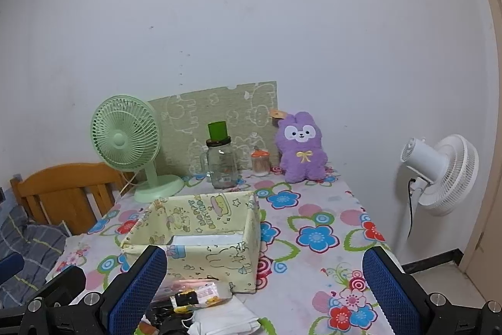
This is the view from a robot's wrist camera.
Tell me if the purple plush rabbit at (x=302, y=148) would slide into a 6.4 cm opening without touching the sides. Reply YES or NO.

NO

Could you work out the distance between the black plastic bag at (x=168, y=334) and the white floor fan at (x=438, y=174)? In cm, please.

80.1 cm

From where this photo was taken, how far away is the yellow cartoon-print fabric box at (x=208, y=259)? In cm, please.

29.3 cm

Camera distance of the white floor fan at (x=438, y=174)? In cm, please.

60.8 cm

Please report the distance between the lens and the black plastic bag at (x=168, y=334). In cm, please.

21.4 cm

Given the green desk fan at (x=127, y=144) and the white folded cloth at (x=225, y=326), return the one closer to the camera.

the white folded cloth

